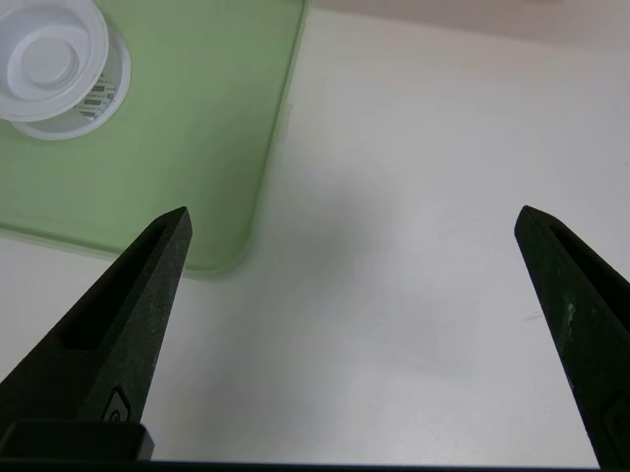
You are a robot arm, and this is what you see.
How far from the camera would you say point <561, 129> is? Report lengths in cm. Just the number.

31.4

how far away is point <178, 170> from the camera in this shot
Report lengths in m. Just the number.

0.313

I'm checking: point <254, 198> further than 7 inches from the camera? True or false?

True

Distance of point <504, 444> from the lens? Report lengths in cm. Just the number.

27.2

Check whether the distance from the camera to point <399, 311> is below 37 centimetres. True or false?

True

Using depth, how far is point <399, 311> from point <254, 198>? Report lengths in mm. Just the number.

129

